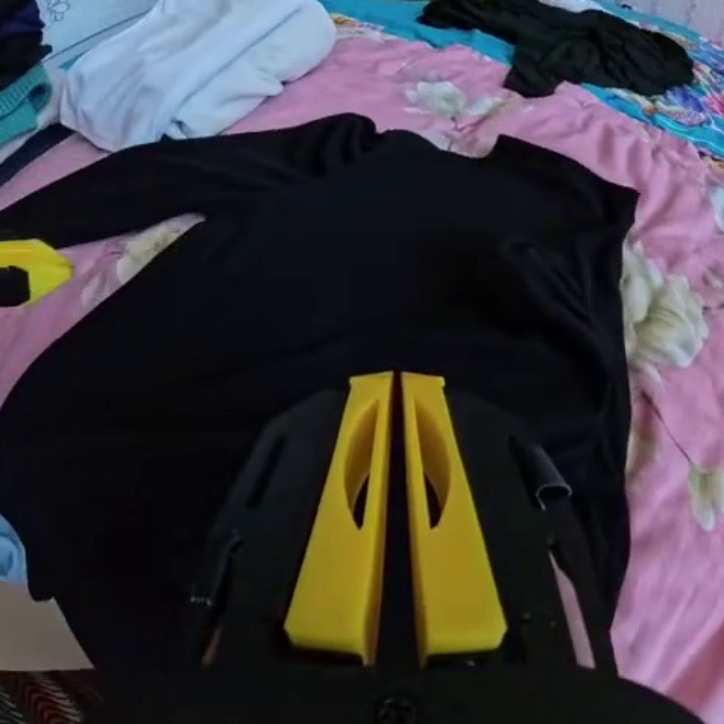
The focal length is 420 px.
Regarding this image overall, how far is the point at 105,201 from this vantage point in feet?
1.268

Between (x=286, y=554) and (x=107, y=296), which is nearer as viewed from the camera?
(x=286, y=554)

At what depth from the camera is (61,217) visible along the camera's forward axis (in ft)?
1.270

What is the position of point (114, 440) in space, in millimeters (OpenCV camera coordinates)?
(-170, 52, 262)

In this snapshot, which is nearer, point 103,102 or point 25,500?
point 25,500

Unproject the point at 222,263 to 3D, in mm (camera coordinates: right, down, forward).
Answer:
(-112, -78, 325)

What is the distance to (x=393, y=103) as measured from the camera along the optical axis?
47.8cm

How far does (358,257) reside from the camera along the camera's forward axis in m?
0.325

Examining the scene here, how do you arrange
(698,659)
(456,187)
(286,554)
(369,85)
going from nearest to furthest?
1. (286,554)
2. (698,659)
3. (456,187)
4. (369,85)

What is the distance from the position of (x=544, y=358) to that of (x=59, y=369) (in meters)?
0.360

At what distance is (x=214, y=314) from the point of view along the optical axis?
301 millimetres

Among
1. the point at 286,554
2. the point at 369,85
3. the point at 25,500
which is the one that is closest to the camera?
the point at 286,554

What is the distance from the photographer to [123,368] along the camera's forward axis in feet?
0.937

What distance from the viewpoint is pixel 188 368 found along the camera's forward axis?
28.1 centimetres

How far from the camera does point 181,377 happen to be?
0.912ft

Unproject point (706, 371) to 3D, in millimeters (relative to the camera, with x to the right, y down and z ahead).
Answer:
(267, 5, 262)

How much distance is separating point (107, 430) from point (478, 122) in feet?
1.638

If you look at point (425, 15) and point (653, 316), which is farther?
point (425, 15)

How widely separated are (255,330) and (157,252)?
14.6 centimetres

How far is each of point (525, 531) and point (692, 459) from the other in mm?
248

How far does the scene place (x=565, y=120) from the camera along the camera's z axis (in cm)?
44.1

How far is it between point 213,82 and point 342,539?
1.748 ft

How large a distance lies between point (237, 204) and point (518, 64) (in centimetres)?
51.8
